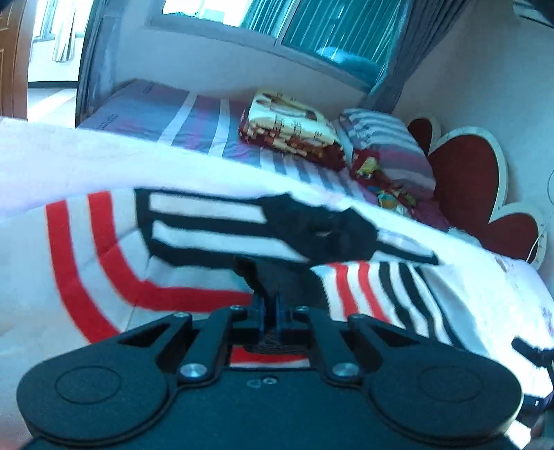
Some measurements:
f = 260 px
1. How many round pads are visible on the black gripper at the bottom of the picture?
Two round pads
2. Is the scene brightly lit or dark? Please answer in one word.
Bright
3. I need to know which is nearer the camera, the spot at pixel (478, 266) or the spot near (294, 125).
the spot at pixel (478, 266)
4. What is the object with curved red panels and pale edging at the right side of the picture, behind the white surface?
It is a heart-shaped headboard.
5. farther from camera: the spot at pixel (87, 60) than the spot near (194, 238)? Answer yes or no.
yes
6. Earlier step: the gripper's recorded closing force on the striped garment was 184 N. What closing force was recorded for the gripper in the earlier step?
The recorded closing force was 184 N.
